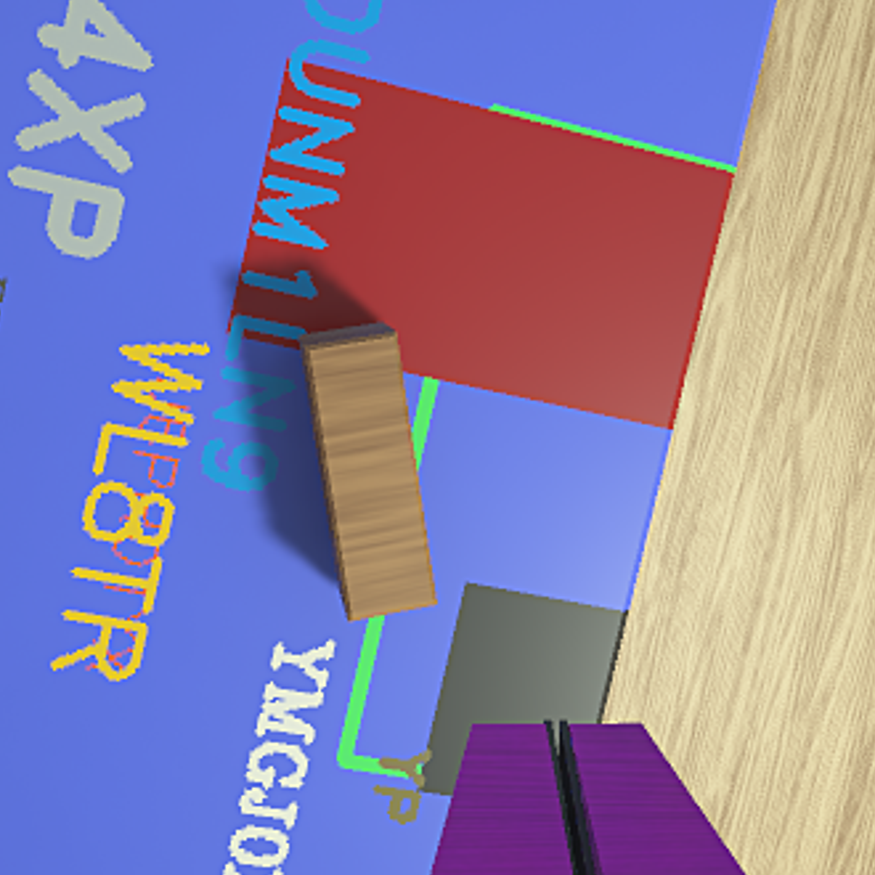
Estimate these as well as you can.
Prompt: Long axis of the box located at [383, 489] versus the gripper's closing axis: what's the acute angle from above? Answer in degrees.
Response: 82

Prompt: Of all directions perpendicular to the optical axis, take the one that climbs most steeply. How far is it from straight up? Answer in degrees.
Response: 77

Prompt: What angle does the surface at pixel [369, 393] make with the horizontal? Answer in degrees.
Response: 0

